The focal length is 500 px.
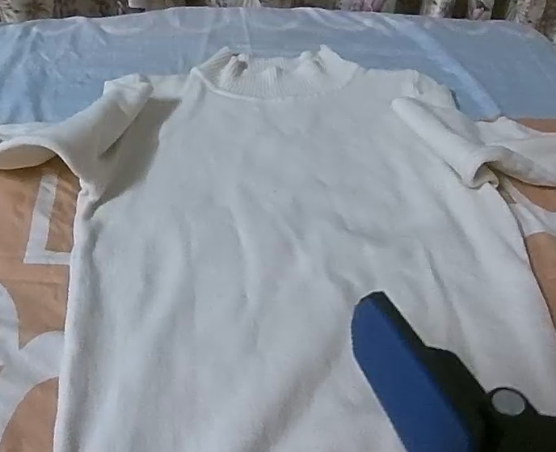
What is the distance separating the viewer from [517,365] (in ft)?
1.102

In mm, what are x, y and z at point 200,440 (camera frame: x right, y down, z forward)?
(-40, 132, 284)

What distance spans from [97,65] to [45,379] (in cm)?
38.2

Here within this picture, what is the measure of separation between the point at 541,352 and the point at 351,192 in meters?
0.216

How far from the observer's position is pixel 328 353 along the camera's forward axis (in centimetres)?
33.2

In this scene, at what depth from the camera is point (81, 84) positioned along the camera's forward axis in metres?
0.507

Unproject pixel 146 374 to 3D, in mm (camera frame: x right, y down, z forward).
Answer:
(-81, 99, 308)

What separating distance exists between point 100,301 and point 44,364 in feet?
0.201

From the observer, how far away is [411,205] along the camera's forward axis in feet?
1.408

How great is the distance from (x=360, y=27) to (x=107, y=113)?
386mm

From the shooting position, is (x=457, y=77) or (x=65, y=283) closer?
(x=65, y=283)

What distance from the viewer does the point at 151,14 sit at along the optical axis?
611mm

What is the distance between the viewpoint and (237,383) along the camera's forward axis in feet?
1.024

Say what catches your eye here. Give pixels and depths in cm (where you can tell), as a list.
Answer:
- pale blue band (64, 57)
- white knit sweater (274, 268): 37.5 cm

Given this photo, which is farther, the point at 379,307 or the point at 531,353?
the point at 531,353

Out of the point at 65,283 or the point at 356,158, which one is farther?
the point at 356,158

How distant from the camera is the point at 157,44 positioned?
0.566 meters

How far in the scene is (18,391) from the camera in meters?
0.287
